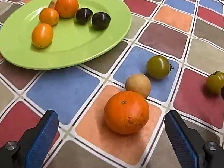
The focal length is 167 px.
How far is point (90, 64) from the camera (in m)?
0.210
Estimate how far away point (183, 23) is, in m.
0.279
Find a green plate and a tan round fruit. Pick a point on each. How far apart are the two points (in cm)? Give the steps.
Green plate: pixel (69, 52), depth ≈ 20.4 cm
Tan round fruit: pixel (138, 85), depth ≈ 16.2 cm
Offset in the image plane ≈ 8.6 cm
Depth offset = 20.4 − 16.2 = 4.2 cm
Total distance = √(offset in the image plane² + depth offset²) = √(8.6² + 4.2²) = 9.6 cm
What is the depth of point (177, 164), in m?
0.129
